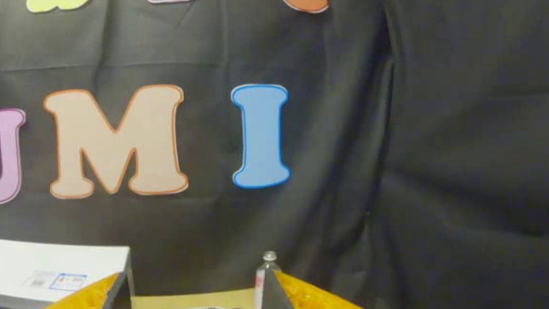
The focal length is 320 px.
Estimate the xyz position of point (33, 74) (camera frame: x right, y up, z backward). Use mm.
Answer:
(-636, 251, -617)

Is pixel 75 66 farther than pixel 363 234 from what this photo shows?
No

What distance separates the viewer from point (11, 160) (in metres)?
0.598

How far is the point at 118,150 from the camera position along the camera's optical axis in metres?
0.696

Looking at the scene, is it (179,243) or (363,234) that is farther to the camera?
(363,234)

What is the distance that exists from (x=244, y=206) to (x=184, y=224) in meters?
0.167

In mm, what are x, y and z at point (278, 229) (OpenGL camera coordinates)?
(19, -236, -840)

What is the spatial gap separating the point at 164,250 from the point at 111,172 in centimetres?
27.3

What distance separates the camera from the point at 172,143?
0.741 meters

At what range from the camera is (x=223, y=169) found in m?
0.789

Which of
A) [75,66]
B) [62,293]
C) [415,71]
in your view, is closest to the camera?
[62,293]

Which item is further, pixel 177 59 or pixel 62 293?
pixel 177 59

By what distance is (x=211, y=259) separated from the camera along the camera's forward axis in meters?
0.782

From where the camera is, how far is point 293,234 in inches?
33.60

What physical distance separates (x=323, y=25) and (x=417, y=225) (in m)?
0.713

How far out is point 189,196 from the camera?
75.8 centimetres

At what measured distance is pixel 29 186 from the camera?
61.8 cm

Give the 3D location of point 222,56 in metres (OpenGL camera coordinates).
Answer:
(-0.128, 0.299, -0.781)

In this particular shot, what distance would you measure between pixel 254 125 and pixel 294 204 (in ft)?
0.883

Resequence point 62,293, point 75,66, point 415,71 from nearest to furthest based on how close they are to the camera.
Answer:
1. point 62,293
2. point 75,66
3. point 415,71

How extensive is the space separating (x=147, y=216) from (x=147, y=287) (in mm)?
239

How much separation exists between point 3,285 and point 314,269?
83.0cm

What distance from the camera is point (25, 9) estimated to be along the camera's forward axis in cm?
59.6
